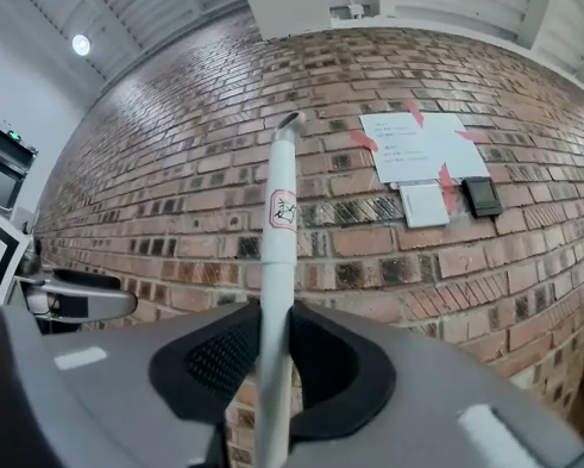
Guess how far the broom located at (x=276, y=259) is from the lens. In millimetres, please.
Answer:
about 111 millimetres
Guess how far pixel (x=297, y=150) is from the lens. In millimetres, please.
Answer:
about 409 millimetres
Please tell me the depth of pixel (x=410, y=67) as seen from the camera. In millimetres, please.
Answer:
about 424 millimetres
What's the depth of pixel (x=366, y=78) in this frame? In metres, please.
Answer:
about 0.441 metres
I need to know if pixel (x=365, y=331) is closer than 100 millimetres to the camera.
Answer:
yes
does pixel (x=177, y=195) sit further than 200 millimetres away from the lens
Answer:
yes
